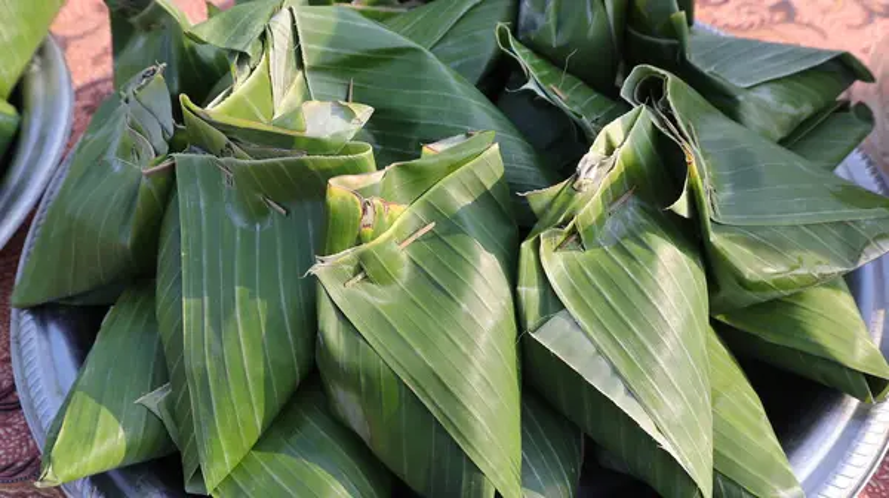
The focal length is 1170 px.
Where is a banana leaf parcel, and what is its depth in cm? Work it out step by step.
Pixel: (251, 280)
Edges: (206, 488), (316, 103)
Span in the image = √((316 − 206)² + (488 − 103)²) = 400 px
True span ≈ 16.9 cm
Distance from the camera = focal length × true span ÷ span in the image = 1170 × 16.9 ÷ 400 = 49.4 cm
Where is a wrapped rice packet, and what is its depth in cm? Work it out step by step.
Pixel: (107, 200)
Edges: (60, 298), (160, 67)
Span in the image = √((160 − 60)² + (298 − 67)²) = 252 px
True span ≈ 12.1 cm
Distance from the camera = focal length × true span ÷ span in the image = 1170 × 12.1 ÷ 252 = 56.2 cm
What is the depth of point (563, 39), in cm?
59.5
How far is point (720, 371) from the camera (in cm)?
52.8
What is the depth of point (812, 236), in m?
0.535
